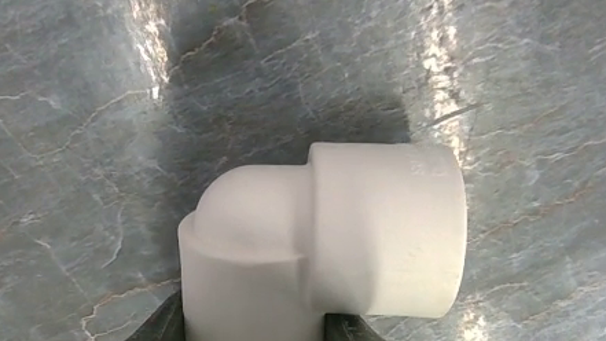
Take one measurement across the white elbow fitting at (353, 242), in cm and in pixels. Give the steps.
True size ~ 6.3 cm
Endpoints: (182, 298), (465, 207)
Size in pixels = sqrt((465 - 182)**2 + (298 - 207)**2) = 297 px
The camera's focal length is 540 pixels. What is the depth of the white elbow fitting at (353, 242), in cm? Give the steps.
Depth = focal length * true size / size in pixels = 540 * 6.3 / 297 = 11.5 cm
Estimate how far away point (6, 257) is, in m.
0.15
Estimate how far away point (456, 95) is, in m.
0.13
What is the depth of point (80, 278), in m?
0.15
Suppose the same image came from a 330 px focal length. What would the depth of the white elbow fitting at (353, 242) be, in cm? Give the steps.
Depth = focal length * true size / size in pixels = 330 * 6.3 / 297 = 7.0 cm
